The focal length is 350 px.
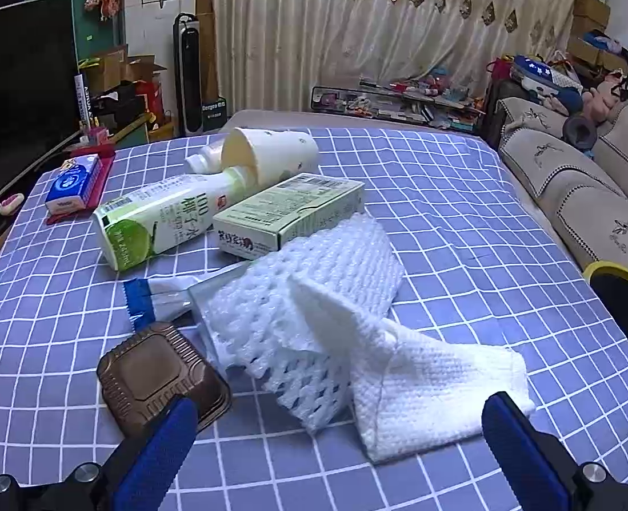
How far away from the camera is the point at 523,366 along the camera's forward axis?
0.658ft

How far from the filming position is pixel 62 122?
4.598 feet

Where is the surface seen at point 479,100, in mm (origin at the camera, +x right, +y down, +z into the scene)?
(1300, -1300, 2432)

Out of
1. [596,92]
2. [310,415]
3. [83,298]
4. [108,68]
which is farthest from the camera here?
[596,92]

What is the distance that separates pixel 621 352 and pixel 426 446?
0.230 metres

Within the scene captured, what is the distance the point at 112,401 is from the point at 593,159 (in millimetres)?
2491

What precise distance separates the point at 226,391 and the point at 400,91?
265.9 cm

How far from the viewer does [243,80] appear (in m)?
2.593

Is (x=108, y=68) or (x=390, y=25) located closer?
(x=108, y=68)

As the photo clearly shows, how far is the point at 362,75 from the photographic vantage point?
259.3 cm

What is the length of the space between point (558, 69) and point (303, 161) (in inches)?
112.09

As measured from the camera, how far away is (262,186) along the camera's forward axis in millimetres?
322

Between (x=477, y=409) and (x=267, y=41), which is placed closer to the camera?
(x=477, y=409)

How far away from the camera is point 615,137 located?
1484mm

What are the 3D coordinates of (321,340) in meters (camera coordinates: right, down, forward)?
(0.003, 0.042, 0.169)

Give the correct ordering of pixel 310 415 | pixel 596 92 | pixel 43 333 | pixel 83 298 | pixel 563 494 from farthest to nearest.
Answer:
1. pixel 596 92
2. pixel 83 298
3. pixel 43 333
4. pixel 310 415
5. pixel 563 494

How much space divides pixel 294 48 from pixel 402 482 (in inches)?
114.45

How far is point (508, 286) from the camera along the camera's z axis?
0.908 ft

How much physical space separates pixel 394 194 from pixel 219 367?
26.7 centimetres

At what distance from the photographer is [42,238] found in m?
0.306

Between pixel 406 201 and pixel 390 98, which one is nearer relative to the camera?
pixel 406 201

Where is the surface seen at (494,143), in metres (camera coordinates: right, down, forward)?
(1.204, -0.797, 2.093)

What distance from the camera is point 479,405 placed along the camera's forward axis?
18.0cm
